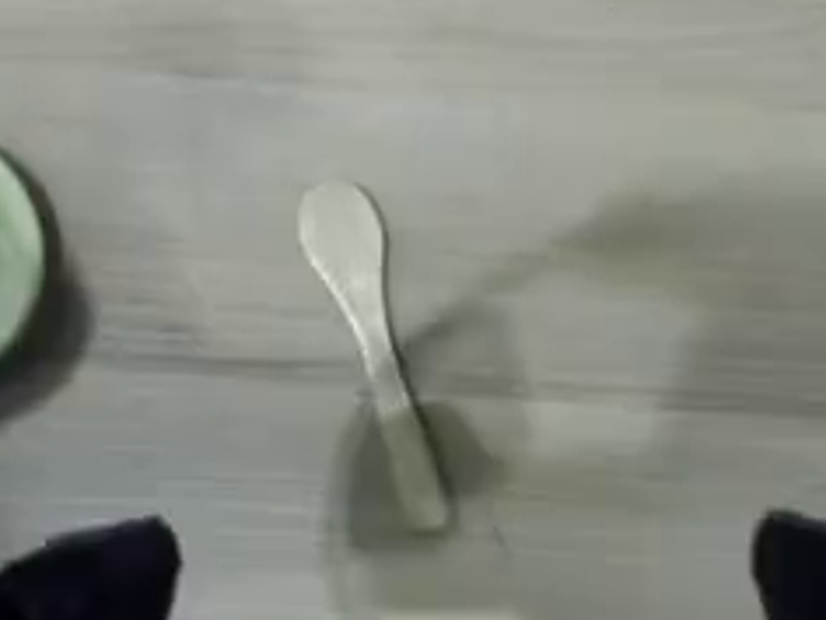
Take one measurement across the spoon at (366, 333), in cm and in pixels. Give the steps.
True size ≈ 10.9 cm
Edges: (329, 183), (415, 526)
Apparent size = √((415 − 329)² + (526 − 183)²) = 354 px
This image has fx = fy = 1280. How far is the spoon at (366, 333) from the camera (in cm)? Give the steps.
Depth = focal length × true size ÷ apparent size = 1280 × 10.9 ÷ 354 = 39.4 cm
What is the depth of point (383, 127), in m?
0.39
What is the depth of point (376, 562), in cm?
40.5
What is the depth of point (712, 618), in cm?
40.1
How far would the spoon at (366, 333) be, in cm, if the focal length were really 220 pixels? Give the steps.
Depth = focal length × true size ÷ apparent size = 220 × 10.9 ÷ 354 = 6.8 cm
